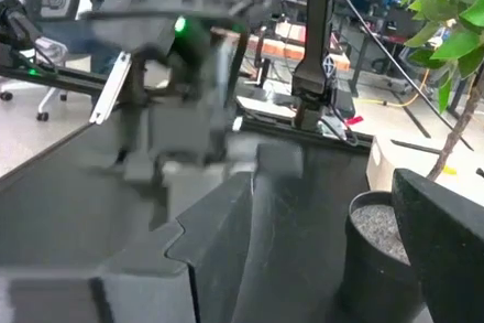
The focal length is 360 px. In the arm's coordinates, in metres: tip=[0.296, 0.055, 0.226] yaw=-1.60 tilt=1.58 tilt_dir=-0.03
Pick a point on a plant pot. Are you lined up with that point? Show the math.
Plant pot: pixel (380, 295)
Where the gripper would land if lowered vertically: below the picture
Error right in the picture: about 0.110 m
Error up in the picture: about 0.161 m
Picture right, in the arm's axes = (cos(yaw), sin(yaw)) = (cos(-1.60), sin(-1.60)) = (-0.029, -1.000)
Picture up, in the arm's axes = (-sin(yaw), cos(yaw)) = (1.000, -0.029)
Move = error right * picture right + error up * picture up = 0.110 * (-0.029, -1.000) + 0.161 * (1.000, -0.029) = (0.158, -0.115) m
Goal = tip + move = (0.296, 0.055) + (0.158, -0.115) = (0.454, -0.060) m
Length of the move = sqrt(0.158^2 + (-0.115)^2) = 0.195 m
Lined up (within 0.02 m)? 0.195 >= 0.02, so no
